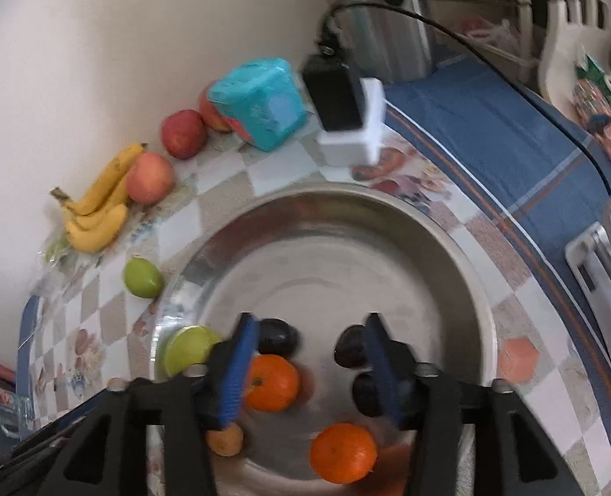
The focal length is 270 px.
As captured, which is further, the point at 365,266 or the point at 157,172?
the point at 157,172

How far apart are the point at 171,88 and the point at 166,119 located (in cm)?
6.8

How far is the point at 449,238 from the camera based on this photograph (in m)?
0.139

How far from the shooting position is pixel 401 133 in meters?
0.238

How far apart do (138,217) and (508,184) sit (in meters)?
0.450

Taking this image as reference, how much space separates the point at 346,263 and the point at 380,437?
0.122 metres

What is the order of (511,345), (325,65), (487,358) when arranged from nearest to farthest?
(487,358) < (511,345) < (325,65)

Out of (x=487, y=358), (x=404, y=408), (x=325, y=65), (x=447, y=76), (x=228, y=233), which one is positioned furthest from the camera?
(x=447, y=76)

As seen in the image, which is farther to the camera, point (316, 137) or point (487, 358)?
point (316, 137)

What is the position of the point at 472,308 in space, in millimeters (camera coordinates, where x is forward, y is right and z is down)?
(118, 87, 31)

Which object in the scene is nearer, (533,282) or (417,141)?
(533,282)

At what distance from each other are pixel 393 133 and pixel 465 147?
0.239 ft

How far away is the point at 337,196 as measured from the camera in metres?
0.187

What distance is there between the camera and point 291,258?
21.0 centimetres

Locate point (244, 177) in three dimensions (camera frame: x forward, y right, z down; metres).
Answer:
(0.285, -0.068, -0.078)

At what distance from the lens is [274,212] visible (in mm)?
209

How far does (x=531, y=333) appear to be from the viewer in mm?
119

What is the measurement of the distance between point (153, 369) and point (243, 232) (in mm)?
135

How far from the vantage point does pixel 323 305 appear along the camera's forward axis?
0.185m

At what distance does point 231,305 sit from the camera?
210 millimetres

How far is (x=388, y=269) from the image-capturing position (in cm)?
17.6

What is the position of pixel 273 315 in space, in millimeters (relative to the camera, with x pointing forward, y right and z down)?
(195, -24, 50)

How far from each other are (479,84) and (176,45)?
17.25 inches
